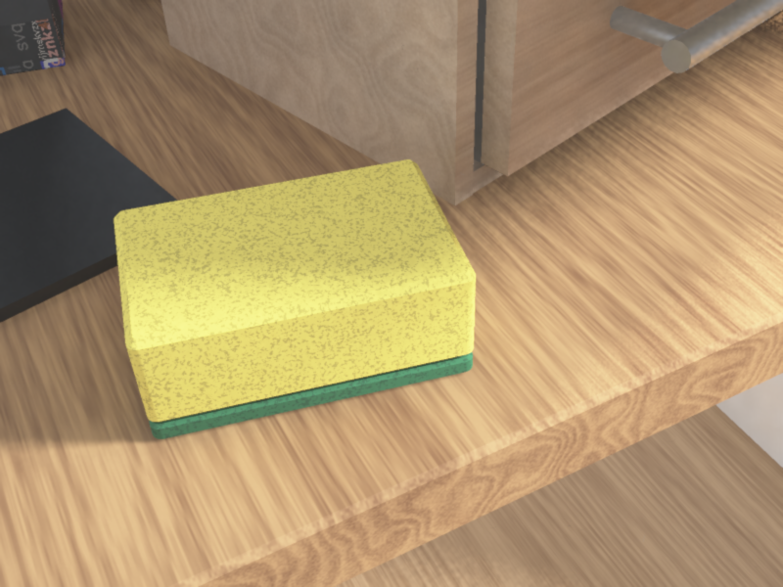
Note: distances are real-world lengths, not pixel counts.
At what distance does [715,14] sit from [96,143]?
223 millimetres

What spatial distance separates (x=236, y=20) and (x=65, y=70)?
87mm

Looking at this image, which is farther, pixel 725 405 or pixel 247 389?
pixel 725 405

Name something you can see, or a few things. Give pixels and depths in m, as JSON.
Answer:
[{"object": "sponge", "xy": [292, 296], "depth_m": 0.246}]

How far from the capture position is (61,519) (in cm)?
24.1

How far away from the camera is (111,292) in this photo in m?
0.30

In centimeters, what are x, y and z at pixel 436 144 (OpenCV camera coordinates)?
(1.5, -5.0, 32.5)

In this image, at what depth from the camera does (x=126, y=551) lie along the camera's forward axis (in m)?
0.23

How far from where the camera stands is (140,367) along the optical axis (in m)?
0.24

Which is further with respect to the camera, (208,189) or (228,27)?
(228,27)

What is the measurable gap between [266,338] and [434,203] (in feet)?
0.21

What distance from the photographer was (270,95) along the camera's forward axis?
0.39 metres

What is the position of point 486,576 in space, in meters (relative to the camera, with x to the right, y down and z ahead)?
(0.113, 0.334, 1.147)

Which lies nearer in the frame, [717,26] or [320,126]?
[717,26]

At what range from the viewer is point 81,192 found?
338 mm

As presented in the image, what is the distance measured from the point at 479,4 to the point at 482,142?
0.155 ft

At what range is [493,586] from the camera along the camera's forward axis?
1.14 m

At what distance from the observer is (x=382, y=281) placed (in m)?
0.25
